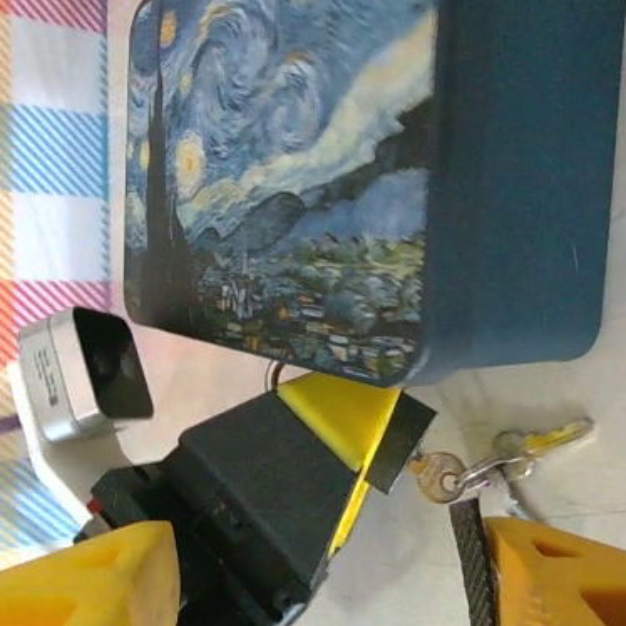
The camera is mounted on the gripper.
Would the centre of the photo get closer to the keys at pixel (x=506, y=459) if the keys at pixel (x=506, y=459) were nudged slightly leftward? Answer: yes
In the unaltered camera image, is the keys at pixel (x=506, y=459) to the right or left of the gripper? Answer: right
